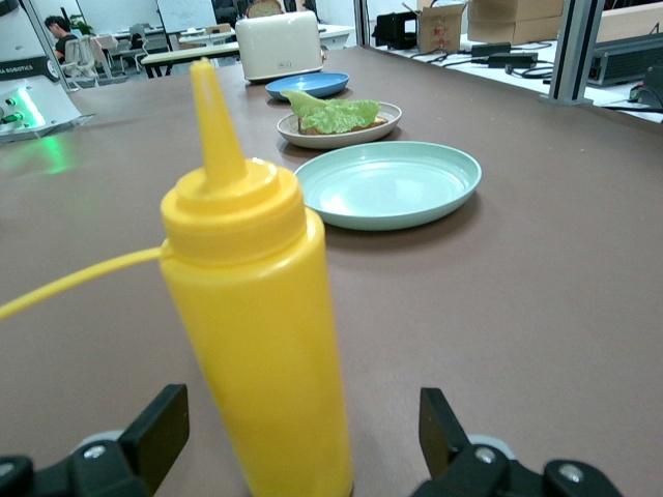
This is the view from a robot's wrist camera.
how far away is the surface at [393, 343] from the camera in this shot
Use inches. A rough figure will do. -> Approximately 10 inches.
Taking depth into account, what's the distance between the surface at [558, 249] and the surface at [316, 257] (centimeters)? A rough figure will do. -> Approximately 28 centimeters.
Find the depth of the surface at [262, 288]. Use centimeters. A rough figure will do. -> Approximately 10 centimeters.
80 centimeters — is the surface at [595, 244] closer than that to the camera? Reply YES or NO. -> YES.
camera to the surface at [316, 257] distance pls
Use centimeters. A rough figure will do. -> Approximately 10 centimeters.
